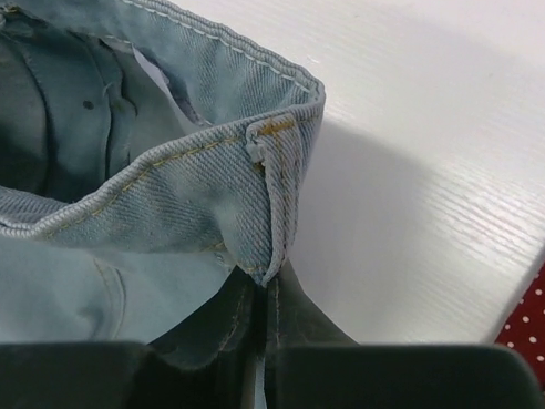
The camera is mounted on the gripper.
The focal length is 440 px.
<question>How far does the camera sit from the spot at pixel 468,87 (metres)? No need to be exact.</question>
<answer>0.26 metres.</answer>
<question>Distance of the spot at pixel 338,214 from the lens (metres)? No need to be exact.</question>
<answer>Estimated at 0.29 metres.</answer>
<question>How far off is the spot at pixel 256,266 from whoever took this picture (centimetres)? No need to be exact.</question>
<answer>I'd estimate 12 centimetres.</answer>
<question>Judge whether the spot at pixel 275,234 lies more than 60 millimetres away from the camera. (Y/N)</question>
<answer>Y.</answer>
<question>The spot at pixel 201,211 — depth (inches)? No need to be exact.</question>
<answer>5 inches, roughly.</answer>
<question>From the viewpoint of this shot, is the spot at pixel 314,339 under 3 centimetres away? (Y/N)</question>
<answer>N.</answer>
